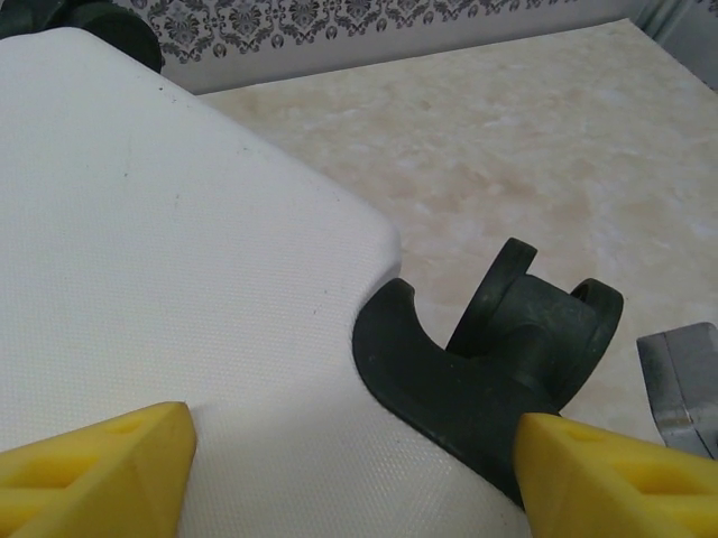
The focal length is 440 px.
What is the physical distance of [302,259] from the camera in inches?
4.69

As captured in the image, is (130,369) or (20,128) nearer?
(130,369)

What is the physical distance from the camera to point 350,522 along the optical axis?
0.092 meters

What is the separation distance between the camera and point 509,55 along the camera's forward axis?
1.783 ft

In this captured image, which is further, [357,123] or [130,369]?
[357,123]

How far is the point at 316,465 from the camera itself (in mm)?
97

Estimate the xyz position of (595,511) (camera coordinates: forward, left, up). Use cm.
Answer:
(6.6, -3.7, -3.6)

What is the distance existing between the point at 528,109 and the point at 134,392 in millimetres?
513

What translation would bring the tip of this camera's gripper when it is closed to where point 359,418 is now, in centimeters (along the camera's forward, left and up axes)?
(0.9, -0.1, 0.0)

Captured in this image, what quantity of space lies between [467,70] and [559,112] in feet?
0.385

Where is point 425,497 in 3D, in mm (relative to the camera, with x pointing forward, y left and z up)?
(96, -16, -49)

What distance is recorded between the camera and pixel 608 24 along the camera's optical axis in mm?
603

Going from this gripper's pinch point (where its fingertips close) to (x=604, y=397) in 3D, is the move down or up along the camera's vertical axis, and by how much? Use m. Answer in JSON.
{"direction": "down", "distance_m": 0.059}

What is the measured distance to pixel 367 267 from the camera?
0.120 m

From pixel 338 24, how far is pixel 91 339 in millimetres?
456

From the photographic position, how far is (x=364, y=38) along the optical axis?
488 millimetres

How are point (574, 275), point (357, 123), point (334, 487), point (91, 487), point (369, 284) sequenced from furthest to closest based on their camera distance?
1. point (357, 123)
2. point (574, 275)
3. point (369, 284)
4. point (334, 487)
5. point (91, 487)

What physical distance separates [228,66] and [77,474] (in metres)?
0.462

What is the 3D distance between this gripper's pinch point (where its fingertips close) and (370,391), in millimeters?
14

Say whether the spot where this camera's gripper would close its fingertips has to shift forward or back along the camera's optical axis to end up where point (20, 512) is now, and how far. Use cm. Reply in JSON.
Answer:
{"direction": "back", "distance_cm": 3.6}

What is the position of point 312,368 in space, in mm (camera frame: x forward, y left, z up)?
(106, 9, -23)

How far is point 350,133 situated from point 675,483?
42.3 centimetres

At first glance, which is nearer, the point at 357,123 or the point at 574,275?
the point at 574,275

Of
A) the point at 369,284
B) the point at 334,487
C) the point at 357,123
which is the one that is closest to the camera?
the point at 334,487

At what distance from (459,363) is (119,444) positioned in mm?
78

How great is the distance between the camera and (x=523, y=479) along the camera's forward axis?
0.297ft

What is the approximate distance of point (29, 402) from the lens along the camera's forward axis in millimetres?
96
